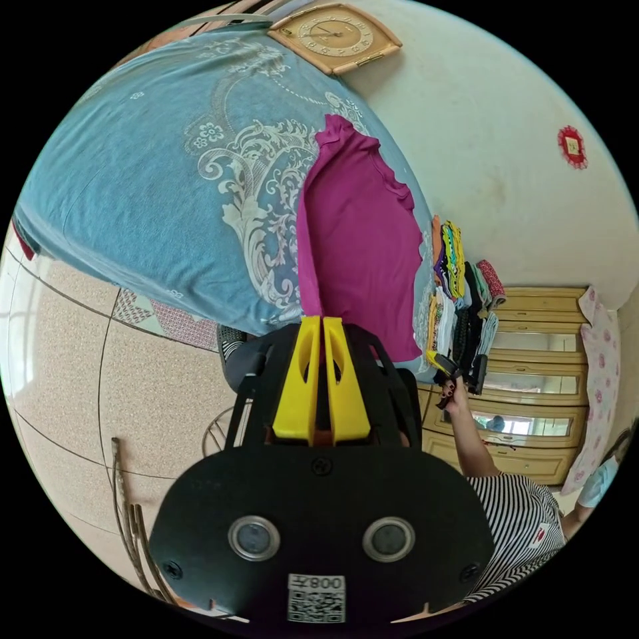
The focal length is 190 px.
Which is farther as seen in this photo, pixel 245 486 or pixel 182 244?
pixel 182 244

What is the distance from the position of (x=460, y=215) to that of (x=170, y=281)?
1.742 meters

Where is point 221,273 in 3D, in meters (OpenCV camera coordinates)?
(-0.136, -0.071, 0.228)

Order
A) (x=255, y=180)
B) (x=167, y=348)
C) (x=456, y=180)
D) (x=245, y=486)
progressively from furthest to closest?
(x=456, y=180), (x=167, y=348), (x=255, y=180), (x=245, y=486)

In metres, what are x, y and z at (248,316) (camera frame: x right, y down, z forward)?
(-0.128, -0.016, 0.312)

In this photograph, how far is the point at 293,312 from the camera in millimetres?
321

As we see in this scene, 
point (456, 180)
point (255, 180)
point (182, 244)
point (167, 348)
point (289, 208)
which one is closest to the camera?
point (182, 244)

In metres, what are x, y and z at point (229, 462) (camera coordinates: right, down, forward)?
(-0.030, 0.044, 0.046)

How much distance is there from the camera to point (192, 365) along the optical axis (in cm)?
73.2

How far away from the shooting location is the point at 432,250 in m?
1.108

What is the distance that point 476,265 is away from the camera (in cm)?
142.3

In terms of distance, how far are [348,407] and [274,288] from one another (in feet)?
0.805

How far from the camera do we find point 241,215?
0.776ft

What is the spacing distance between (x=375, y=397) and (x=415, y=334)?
0.836 metres

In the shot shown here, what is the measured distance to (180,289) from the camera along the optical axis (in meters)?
0.223

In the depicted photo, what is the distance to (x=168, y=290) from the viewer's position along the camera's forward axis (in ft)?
0.712

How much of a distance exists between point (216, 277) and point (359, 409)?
246 mm

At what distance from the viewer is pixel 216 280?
9.11 inches

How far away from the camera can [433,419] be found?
5.967ft

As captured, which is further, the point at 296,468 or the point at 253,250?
the point at 253,250

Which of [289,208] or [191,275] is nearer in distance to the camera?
[191,275]

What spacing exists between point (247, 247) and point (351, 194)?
351mm

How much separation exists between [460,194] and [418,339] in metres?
1.107
